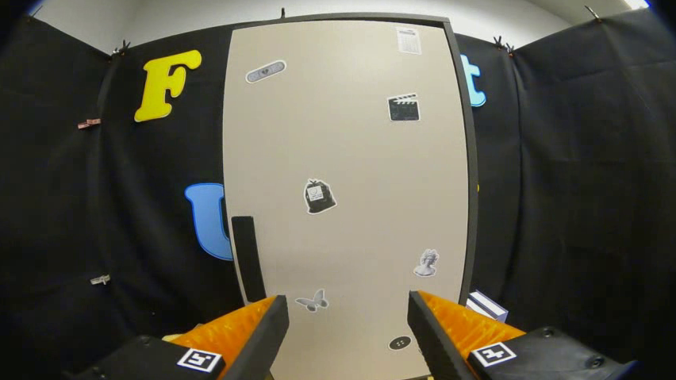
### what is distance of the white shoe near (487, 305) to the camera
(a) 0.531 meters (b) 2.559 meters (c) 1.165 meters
(a)

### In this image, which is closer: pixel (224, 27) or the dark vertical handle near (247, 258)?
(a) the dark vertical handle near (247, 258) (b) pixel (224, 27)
(a)

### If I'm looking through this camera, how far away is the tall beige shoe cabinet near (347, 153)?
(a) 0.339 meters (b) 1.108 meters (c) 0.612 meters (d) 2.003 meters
(a)

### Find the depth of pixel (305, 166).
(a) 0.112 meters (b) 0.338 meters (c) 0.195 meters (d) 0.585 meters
(b)

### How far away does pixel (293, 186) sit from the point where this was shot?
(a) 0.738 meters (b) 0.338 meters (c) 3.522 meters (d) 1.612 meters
(b)

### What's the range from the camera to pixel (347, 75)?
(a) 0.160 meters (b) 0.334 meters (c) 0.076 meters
(b)

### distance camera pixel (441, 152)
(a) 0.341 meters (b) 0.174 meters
(a)

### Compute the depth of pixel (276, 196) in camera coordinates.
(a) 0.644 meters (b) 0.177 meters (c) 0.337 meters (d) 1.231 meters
(c)

